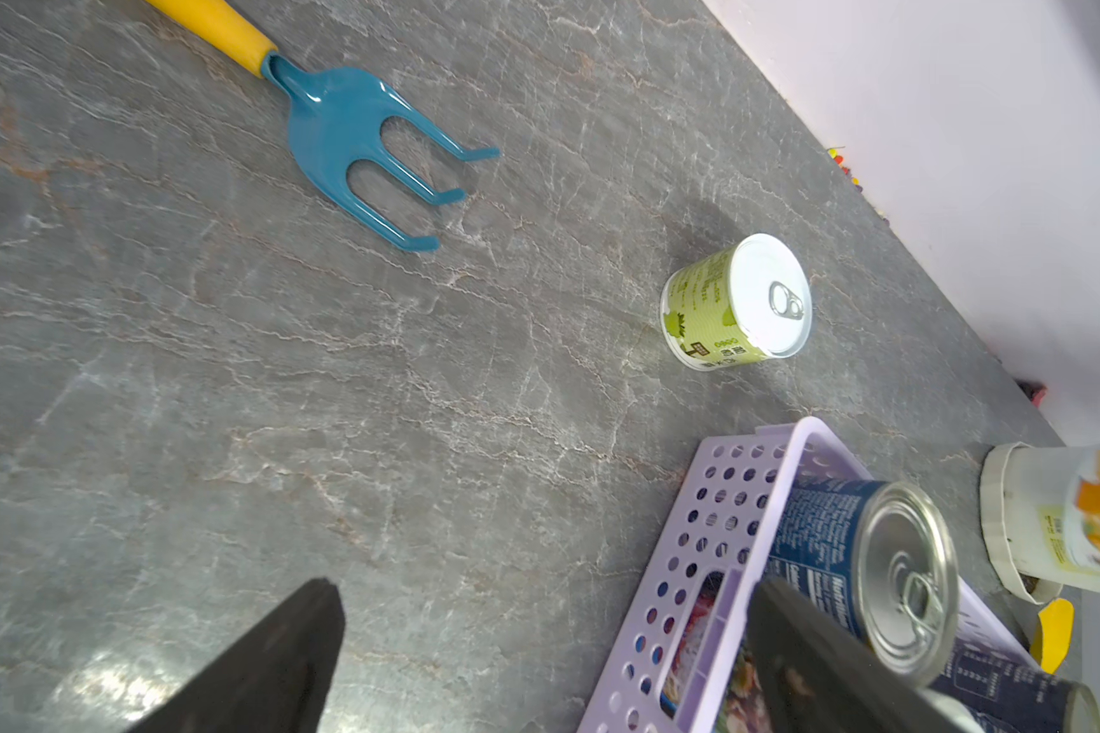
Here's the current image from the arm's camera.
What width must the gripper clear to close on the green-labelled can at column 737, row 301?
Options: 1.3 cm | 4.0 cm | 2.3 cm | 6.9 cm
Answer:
6.9 cm
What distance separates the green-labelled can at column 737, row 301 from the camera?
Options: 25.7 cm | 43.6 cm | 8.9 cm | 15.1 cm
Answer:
25.7 cm
